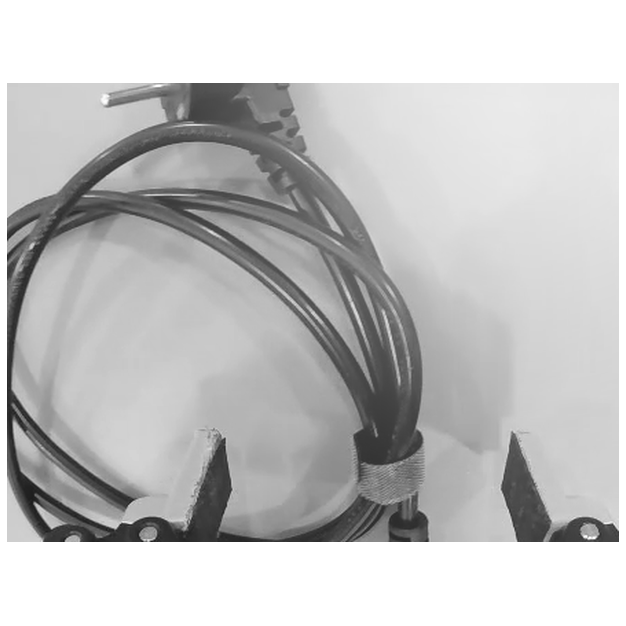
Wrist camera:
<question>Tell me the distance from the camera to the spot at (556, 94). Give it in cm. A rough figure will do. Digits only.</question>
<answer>14</answer>
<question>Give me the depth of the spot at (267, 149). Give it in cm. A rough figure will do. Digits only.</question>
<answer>12</answer>
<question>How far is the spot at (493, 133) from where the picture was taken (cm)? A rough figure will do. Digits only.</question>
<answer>14</answer>
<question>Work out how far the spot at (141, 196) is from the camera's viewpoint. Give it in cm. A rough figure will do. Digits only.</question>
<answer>14</answer>
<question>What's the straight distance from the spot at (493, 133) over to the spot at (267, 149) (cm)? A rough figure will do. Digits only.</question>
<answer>7</answer>
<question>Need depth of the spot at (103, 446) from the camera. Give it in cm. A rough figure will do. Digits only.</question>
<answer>16</answer>
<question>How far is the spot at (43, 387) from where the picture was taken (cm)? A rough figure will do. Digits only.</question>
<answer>16</answer>
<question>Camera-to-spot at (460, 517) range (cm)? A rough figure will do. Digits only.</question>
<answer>16</answer>
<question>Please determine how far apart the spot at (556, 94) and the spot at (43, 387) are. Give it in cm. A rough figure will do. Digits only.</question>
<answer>20</answer>
